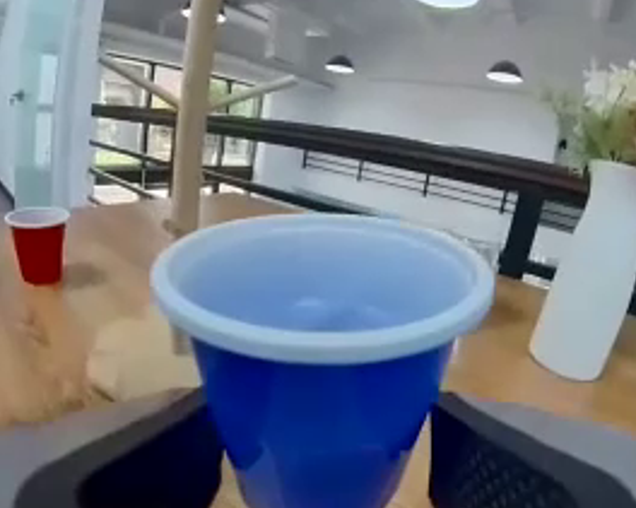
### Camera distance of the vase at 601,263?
Approx. 31.8 centimeters

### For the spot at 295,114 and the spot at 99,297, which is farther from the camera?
The spot at 295,114

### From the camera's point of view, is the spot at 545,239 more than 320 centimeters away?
Yes

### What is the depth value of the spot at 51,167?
Approx. 165.6 centimeters

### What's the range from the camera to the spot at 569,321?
Approx. 34.5 centimeters

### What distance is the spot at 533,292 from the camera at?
Approx. 59.2 centimeters

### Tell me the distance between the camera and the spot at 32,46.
Approx. 169.8 centimeters

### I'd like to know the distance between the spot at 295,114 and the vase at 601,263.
Approx. 794.7 centimeters

